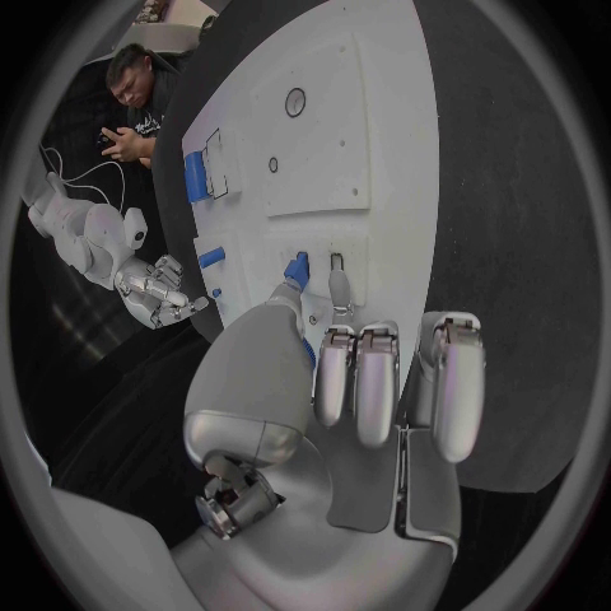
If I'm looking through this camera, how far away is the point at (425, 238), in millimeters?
103 mm.

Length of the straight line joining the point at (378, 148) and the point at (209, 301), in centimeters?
44 cm.

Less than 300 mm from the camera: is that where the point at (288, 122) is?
Yep.

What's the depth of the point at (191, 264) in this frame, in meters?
0.40 m.

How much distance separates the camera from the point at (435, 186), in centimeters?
9 cm.

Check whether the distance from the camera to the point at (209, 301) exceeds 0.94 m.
Nope.

